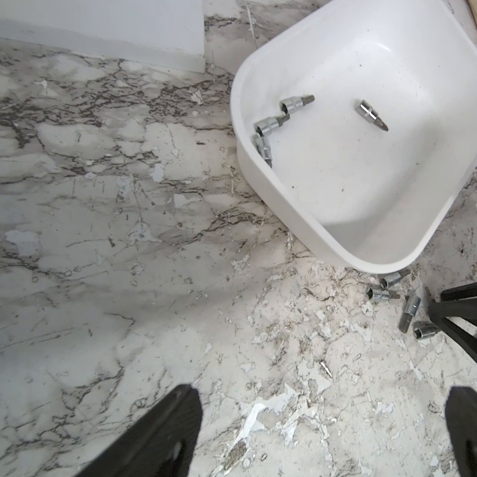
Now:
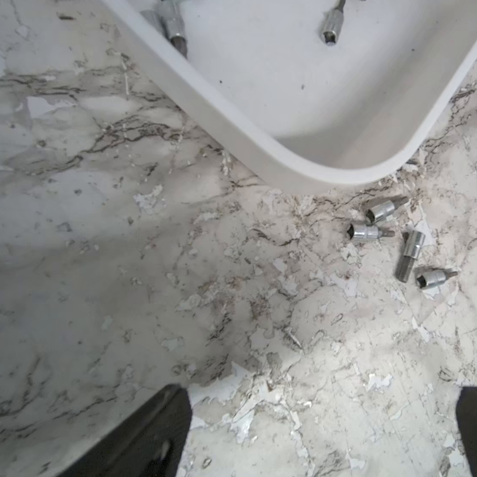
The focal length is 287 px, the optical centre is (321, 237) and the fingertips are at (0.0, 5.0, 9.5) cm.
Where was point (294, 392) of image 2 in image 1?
[324, 410]
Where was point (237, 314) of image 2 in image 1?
[290, 348]
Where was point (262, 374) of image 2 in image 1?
[304, 394]
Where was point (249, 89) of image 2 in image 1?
[308, 191]
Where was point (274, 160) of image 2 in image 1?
[325, 244]
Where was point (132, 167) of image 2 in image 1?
[231, 241]
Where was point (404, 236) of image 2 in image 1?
[406, 298]
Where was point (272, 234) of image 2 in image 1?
[316, 292]
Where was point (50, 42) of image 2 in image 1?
[190, 159]
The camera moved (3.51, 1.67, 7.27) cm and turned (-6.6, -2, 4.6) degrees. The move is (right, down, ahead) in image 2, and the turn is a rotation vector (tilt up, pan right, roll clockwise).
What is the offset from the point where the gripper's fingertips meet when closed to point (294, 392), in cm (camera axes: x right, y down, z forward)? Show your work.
Match in image 1: (324, 410)
Lens distortion: small
Without the rotation = (324, 410) rotated by (6.6, 2, -4.6) degrees = (345, 367)
Disparity in x = 345 - 294 = 51 px
Pixels from centre = 345 - 321 = 24 px
Depth = (focal length * move right - pixels from centre * move ahead) / disparity = (287 * 3.51 - 24 * 7.27) / 51 = (1007.37 - 174.48) / 51 = 832.89 / 51 = 16.3 cm
Right of the camera ≈ -1.6 cm
Down from the camera ≈ 8.2 cm
From the fingertips = (right, down, depth) - fingertips = (-1.6, 8.2, 16.3) - (0.0, 5.0, 9.5) = (-1.6, 3.2, 6.8) cm
Between the fingers? no
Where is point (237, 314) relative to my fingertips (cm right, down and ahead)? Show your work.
Match in image 1: (290, 348)
Lens distortion: small
Without the rotation = (290, 348) rotated by (6.6, 2, -4.6) degrees = (308, 313)
Disparity in x = 308 - 237 = 71 px
Pixels from centre = 308 - 321 = -13 px
Depth = (focal length * move right - pixels from centre * move ahead) / disparity = (287 * 3.51 - (-13) * 7.27) / 71 = (1007.37 - (-94.51)) / 71 = 1101.88 / 71 = 15.5 cm
Right of the camera ≈ -4.6 cm
Down from the camera ≈ 3.9 cm
From the fingertips = (right, down, depth) - fingertips = (-4.6, 3.9, 15.5) - (0.0, 5.0, 9.5) = (-4.6, -1.1, 6.0) cm
Between the fingers? no
